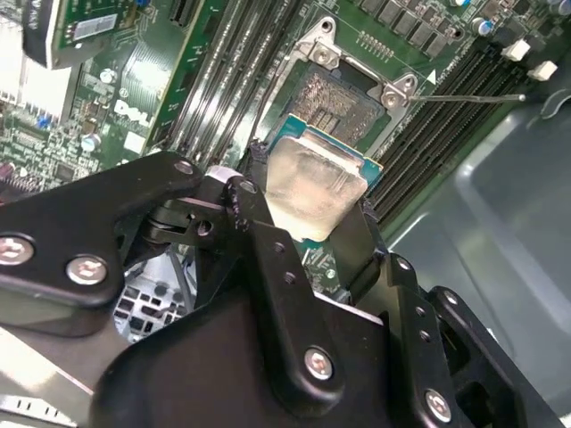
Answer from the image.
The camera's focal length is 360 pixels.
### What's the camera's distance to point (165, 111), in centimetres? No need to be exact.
It's 18 cm away.

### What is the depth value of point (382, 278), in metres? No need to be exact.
Somewhere near 0.11 m.

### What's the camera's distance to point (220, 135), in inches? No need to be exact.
Estimated at 8 in.

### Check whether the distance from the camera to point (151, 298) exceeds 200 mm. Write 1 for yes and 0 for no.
1

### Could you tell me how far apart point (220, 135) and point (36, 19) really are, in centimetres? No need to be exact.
About 11 cm, straight-line.

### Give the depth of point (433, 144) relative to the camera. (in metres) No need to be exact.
Its depth is about 0.22 m.

